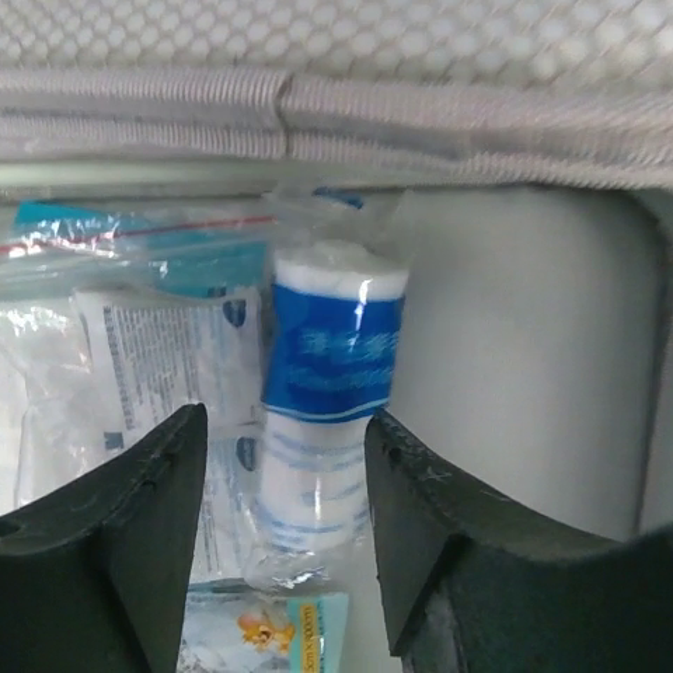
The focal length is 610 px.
Should the end effector go left or right so it's aligned with the green packet at (253, 631)? I'm going with left.
